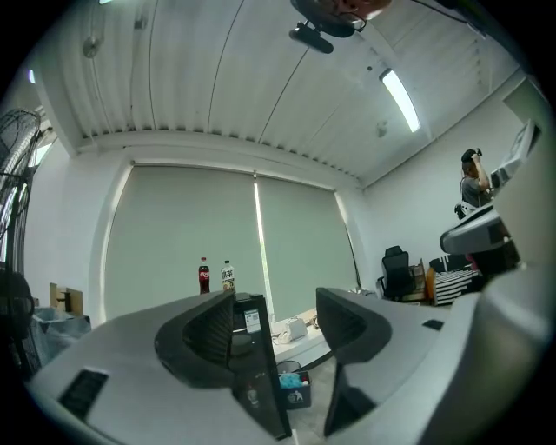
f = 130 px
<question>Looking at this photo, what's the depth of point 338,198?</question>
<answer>8.6 ft.</answer>
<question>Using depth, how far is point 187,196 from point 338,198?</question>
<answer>8.9 ft.</answer>
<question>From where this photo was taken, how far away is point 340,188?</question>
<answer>8.5 ft.</answer>
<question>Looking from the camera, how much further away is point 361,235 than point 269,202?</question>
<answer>1.2 ft.</answer>
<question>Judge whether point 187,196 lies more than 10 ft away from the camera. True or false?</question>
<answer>False.</answer>
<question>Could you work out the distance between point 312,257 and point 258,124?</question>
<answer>6.5 ft.</answer>
